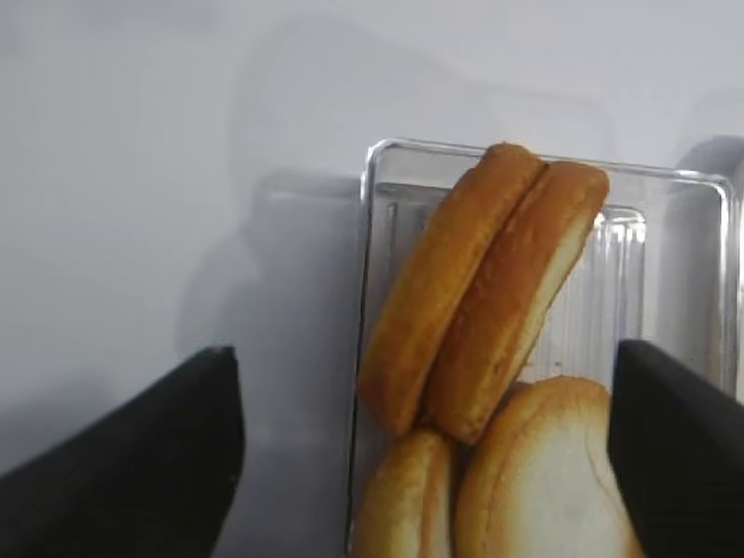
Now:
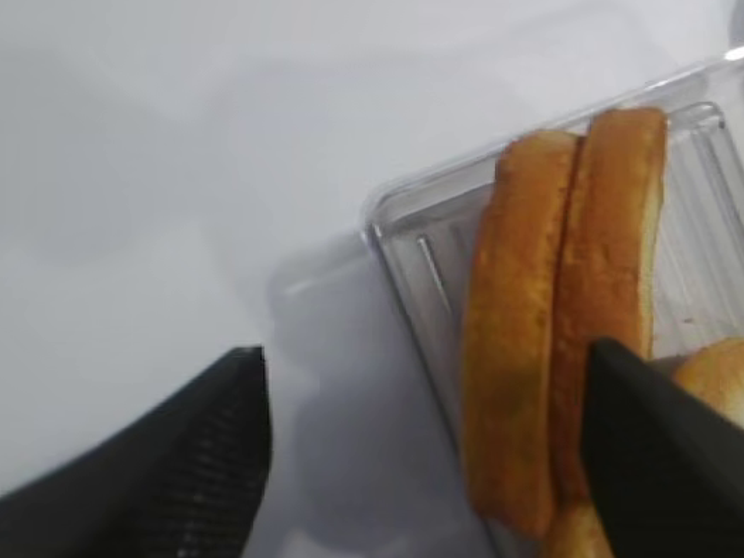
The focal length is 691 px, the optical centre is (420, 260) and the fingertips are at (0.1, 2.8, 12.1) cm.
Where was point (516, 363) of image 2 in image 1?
[447, 274]
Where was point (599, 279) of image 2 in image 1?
[524, 248]
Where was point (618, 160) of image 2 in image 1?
[568, 184]
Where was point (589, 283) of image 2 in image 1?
[516, 248]
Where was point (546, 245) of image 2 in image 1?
[501, 206]
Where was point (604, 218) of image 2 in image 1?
[543, 214]
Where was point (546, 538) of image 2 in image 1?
[398, 439]
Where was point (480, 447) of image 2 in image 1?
[390, 330]
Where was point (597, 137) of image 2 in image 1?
[558, 168]
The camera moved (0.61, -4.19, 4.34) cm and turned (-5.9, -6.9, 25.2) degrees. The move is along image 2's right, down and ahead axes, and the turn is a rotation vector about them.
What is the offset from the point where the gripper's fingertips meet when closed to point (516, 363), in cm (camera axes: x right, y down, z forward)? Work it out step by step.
Same point in image 1: (447, 274)
Lens distortion: small
Corrected for the turn = (447, 274) rotated by (5.9, 6.9, -25.2) degrees = (517, 173)
Parallax in y = 173 − 363 = -190 px
Pixels from centre = 173 − 260 = -87 px
Depth = (focal length × move down − pixels from centre × move ahead) / parallax = (691 × (-4.19) − (-87) × 4.34) / (-190) = (-2895.29 − (-377.58)) / (-190) = -2517.71 / (-190) = 13.3 cm
Right of the camera = (x − centre x) × depth / focal length = (516 − 420) × 13.3 / 691 = 1.8 cm
Down from the camera = (y − centre y) × depth / focal length = (363 − 260) × 13.3 / 691 = 2.0 cm
From the fingertips = (right, down, depth) − fingertips = (1.8, 2.0, 13.3) − (0.1, 2.8, 12.1) = (1.7, -0.8, 1.2) cm
Between the fingers? maybe
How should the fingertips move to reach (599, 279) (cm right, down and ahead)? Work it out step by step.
Same point in image 1: (524, 248)
Lens distortion: small
Corrected for the turn = (524, 248) rotated by (5.9, 6.9, -25.2) degrees = (579, 114)
Parallax in y = 114 − 279 = -165 px
Pixels from centre = 114 − 260 = -146 px
Depth = (focal length × move down − pixels from centre × move ahead) / parallax = (691 × (-4.19) − (-146) × 4.34) / (-165) = (-2895.29 − (-633.64)) / (-165) = -2261.65 / (-165) = 13.7 cm
Right of the camera = (x − centre x) × depth / focal length = (599 − 420) × 13.7 / 691 = 3.5 cm
Down from the camera = (y − centre y) × depth / focal length = (279 − 260) × 13.7 / 691 = 0.4 cm
From the fingertips = (right, down, depth) − fingertips = (3.5, 0.4, 13.7) − (0.1, 2.8, 12.1) = (3.4, -2.4, 1.6) cm
Between the fingers? no
